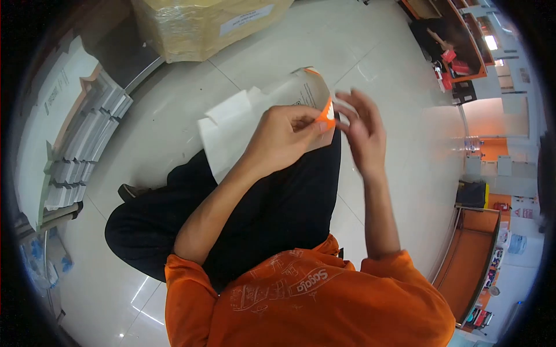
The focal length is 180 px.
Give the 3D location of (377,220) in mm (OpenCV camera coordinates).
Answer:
(181, 85, 291)

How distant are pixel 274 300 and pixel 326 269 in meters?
0.106

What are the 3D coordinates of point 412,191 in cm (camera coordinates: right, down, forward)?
(71.4, 8.7, 77.5)

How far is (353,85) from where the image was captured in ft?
3.095

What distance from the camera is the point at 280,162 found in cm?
22.0

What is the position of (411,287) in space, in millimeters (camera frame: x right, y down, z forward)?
(181, 156, 157)

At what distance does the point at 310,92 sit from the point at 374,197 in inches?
8.35

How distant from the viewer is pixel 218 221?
0.832 ft

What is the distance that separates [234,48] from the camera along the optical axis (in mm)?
474

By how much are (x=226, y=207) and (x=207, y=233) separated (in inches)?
2.21

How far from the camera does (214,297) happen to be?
239mm

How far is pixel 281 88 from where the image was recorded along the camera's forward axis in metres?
0.308

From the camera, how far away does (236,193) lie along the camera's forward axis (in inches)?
8.99

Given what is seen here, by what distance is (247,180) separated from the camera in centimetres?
22.0

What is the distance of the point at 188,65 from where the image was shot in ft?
1.393
